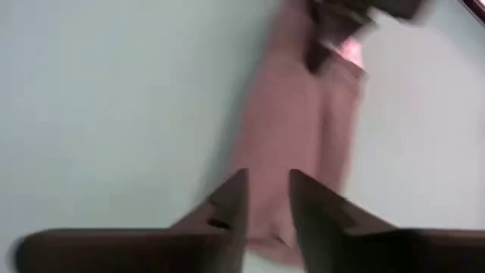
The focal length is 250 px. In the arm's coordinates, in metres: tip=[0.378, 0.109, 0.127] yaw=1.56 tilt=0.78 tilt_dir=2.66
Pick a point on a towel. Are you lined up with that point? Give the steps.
Towel: pixel (295, 129)
Going straight down, the gripper lands at: (195, 199)
Gap right in the image ≈ 0.090 m
Gap up in the image ≈ 0.070 m
Image right, in the arm's axes = (cos(yaw), sin(yaw)) = (cos(1.56), sin(1.56)) = (0.011, 1.000)
Image up, in the arm's axes = (-sin(yaw), cos(yaw)) = (-1.000, 0.011)
Move = gap right * image right + gap up * image up = 0.090 * (0.011, 1.000) + 0.070 * (-1.000, 0.011) = (-0.069, 0.091) m
New position = tip + move = (0.378, 0.109) + (-0.069, 0.091) = (0.309, 0.200) m
Distance to move = sqrt((-0.069)^2 + 0.091^2) = 0.114 m
Lined up (within 0.02 m)? 0.114 >= 0.02, so no
